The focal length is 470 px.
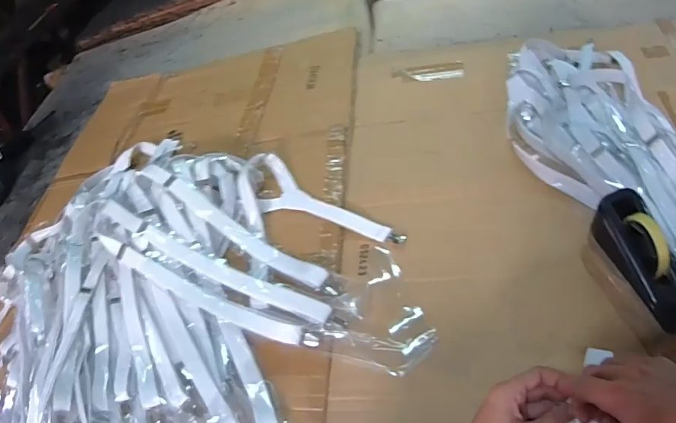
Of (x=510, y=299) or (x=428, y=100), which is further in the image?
(x=428, y=100)

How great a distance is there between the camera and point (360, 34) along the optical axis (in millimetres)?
1074

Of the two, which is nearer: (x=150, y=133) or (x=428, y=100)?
(x=428, y=100)

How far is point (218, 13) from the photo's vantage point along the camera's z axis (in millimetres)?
1396

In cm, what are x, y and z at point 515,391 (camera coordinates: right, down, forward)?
(14.4, 15.1, 34.6)

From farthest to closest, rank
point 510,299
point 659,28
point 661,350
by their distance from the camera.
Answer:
point 659,28
point 510,299
point 661,350

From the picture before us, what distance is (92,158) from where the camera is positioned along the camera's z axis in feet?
3.43

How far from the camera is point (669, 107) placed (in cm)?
66.4

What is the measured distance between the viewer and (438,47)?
3.116 feet

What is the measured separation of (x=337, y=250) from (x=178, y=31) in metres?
1.14

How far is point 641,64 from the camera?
2.417 ft

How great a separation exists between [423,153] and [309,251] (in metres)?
0.25

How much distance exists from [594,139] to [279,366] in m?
0.55

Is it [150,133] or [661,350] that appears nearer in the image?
[661,350]

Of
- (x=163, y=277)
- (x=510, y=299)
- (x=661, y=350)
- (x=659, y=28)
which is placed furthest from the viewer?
(x=659, y=28)

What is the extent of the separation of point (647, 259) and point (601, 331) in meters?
0.10

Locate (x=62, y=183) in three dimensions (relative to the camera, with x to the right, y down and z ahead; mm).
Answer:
(-671, -53, 1003)

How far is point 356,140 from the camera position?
2.714ft

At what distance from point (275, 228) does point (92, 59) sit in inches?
49.61

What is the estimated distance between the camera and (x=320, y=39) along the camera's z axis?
1.09m

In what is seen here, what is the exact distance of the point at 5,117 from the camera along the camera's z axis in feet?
5.43

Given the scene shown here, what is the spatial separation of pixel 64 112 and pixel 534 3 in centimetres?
138.1

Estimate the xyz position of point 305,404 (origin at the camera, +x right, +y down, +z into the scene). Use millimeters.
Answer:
(-39, 234, 533)
